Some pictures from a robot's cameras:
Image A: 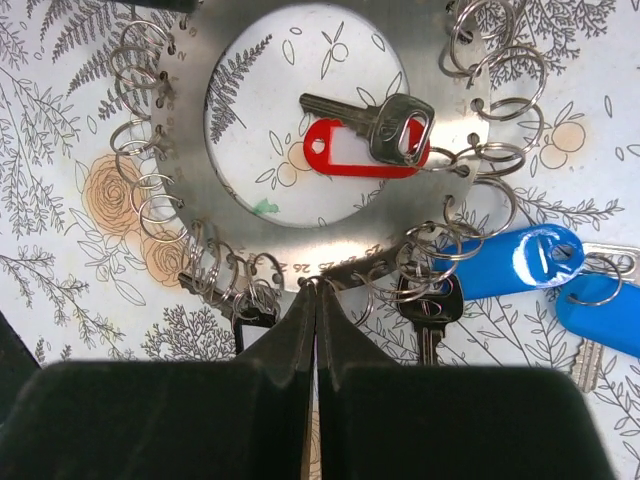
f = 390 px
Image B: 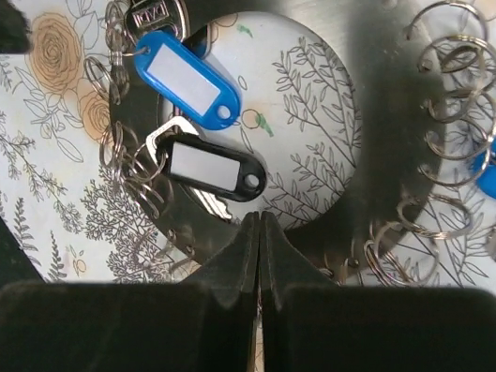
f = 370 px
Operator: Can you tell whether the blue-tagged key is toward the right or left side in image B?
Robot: left
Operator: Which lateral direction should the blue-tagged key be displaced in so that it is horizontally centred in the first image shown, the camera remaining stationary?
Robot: left
